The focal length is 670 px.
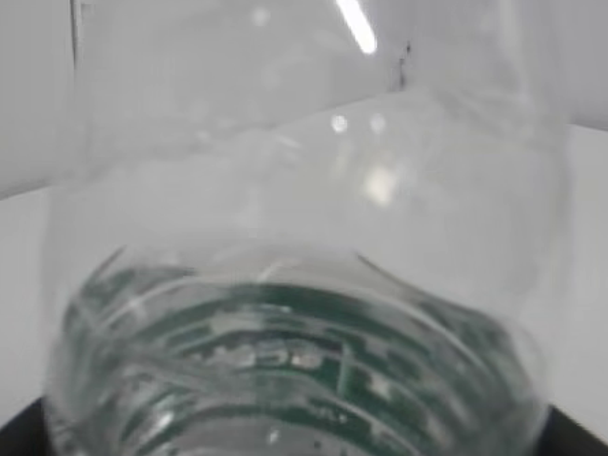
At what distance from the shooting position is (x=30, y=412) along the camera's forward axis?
4.18 inches

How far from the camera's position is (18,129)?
14.18 inches

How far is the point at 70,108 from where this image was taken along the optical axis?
392mm

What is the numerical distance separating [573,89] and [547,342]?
38.3 centimetres

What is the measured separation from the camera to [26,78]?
0.355 m

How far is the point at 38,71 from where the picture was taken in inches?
14.17

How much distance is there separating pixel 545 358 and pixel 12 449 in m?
0.224

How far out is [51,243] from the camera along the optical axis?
1.040ft

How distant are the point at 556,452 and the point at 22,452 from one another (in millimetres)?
76

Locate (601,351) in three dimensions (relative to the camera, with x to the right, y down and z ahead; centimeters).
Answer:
(11.4, 4.8, 26.6)

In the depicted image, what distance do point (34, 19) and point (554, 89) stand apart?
0.437m

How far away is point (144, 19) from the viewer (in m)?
0.411

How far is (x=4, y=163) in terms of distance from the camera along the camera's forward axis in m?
0.359

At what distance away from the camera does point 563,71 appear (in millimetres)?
605

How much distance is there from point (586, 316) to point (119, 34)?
0.297 meters

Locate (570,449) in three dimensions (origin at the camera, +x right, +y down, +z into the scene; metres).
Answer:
(0.037, 0.031, 0.096)

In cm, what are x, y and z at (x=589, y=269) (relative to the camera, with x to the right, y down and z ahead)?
(13.6, 2.0, 33.1)
